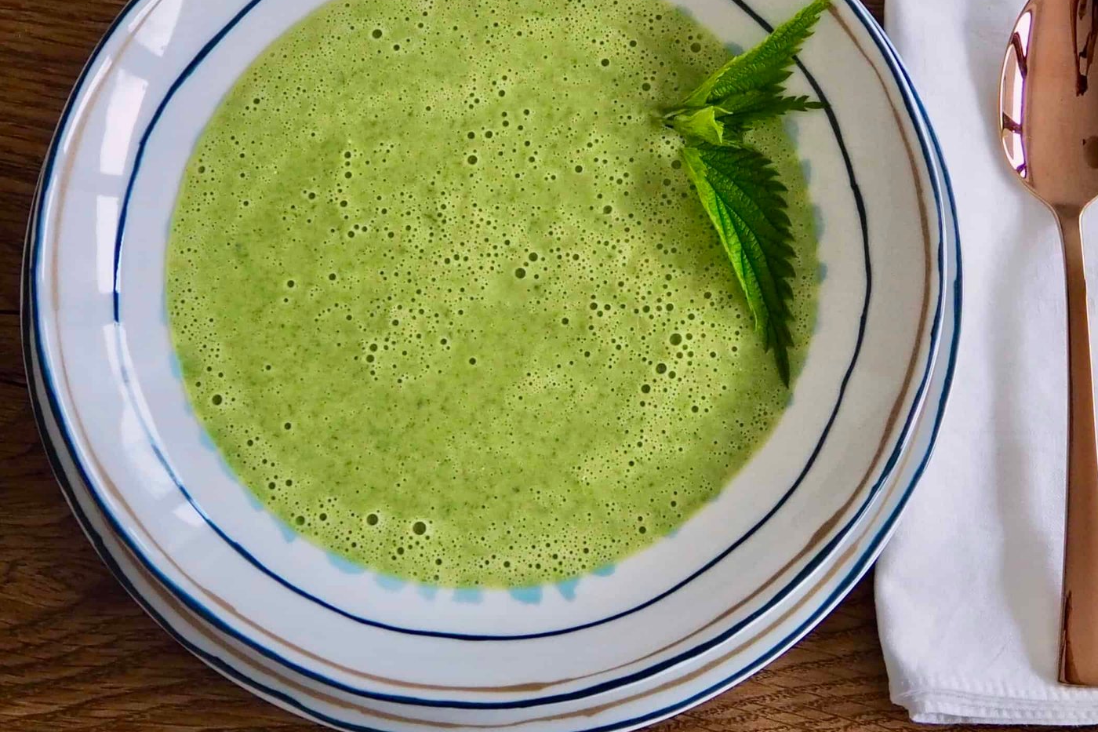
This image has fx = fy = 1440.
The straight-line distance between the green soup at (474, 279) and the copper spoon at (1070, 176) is seventeen centimetres.
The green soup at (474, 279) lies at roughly forty centimetres from the camera.
